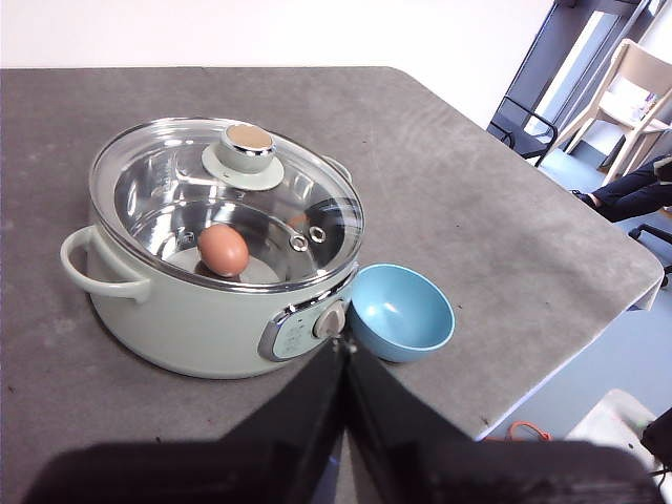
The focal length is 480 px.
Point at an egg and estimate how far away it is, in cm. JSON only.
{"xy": [223, 247], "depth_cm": 44.8}
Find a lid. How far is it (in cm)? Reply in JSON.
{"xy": [173, 177], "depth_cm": 47.2}
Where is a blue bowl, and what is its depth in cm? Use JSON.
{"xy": [400, 315], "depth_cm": 55.0}
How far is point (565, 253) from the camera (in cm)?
79.4
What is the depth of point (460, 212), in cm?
78.7
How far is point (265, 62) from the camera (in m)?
0.976
